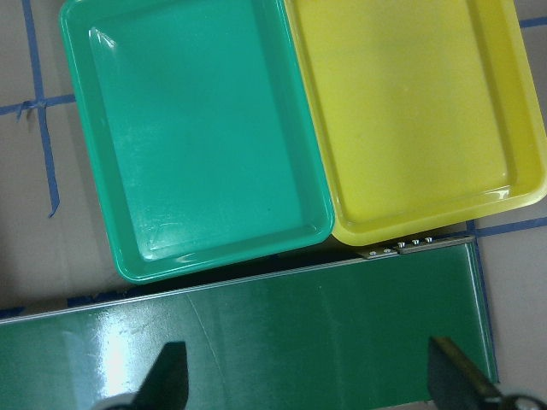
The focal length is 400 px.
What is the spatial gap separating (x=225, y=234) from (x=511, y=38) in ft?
1.29

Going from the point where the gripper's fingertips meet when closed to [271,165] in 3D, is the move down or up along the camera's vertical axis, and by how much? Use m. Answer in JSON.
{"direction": "up", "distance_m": 0.104}

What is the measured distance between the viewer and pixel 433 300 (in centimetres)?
40.3

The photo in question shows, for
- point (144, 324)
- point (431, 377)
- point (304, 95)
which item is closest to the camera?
point (431, 377)

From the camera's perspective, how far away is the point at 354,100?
1.542ft

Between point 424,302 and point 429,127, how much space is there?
0.20 metres

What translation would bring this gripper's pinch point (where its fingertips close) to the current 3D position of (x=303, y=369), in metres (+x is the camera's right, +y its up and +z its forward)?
(0.017, -0.109, 0.242)

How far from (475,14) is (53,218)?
555 mm

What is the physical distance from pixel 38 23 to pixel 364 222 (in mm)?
454

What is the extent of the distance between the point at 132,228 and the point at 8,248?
15.0cm

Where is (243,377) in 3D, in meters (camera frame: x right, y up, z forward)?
(-0.032, -0.174, 0.401)

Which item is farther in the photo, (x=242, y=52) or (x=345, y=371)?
(x=242, y=52)

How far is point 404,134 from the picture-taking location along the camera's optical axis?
47.0 cm

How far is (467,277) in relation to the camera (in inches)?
15.88

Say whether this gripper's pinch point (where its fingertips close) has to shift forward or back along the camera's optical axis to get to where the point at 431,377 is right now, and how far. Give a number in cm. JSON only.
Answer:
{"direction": "back", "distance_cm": 1.8}

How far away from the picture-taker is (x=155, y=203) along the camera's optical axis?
465 mm

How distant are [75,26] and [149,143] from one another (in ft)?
0.51

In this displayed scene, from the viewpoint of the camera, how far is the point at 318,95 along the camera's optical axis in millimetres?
469

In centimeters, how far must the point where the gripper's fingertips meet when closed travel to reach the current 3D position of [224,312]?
25.4

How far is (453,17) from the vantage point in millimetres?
470

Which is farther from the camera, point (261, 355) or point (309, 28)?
point (309, 28)

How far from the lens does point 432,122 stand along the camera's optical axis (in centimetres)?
47.1

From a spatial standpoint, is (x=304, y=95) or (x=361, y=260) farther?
(x=304, y=95)

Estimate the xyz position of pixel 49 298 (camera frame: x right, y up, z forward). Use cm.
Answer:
(-26.7, -11.0, 46.8)

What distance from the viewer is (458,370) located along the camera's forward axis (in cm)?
11.9

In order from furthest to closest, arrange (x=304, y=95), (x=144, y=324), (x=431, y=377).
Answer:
1. (x=304, y=95)
2. (x=144, y=324)
3. (x=431, y=377)

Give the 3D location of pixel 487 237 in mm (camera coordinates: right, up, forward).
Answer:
(253, -39, 474)
